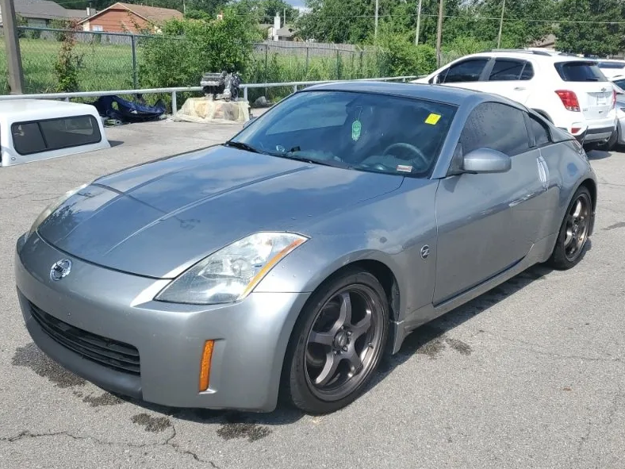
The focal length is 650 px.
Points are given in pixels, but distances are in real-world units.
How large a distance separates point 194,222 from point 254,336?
0.66 metres

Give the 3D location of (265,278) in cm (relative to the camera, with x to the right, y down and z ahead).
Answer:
(-19, 18, 270)

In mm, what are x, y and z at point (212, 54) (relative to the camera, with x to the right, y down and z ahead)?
(-2568, -4661, 17117)

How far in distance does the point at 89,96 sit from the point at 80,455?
1051 cm

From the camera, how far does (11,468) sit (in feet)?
8.68

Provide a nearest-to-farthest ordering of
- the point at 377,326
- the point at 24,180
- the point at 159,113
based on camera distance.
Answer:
the point at 377,326 → the point at 24,180 → the point at 159,113

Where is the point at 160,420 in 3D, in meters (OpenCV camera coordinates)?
(-0.70, 0.85, 3.01)

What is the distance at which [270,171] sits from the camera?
3657 millimetres

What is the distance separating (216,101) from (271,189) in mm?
11532

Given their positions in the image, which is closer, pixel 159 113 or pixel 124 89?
pixel 159 113

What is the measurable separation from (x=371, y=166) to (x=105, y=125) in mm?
10939

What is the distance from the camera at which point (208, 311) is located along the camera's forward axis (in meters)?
2.63

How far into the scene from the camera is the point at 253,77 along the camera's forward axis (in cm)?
1920

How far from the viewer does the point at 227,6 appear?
17749 millimetres

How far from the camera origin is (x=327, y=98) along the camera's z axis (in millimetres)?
4451

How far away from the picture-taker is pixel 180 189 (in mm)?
3395

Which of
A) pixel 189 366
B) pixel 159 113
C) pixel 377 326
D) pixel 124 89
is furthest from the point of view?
pixel 124 89

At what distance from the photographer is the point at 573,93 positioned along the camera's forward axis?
10.4 m

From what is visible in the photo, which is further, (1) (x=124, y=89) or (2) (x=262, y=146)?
(1) (x=124, y=89)

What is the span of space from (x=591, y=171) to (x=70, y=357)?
425 cm

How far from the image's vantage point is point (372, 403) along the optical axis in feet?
10.5

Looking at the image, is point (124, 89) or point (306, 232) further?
point (124, 89)

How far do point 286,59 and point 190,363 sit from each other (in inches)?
785
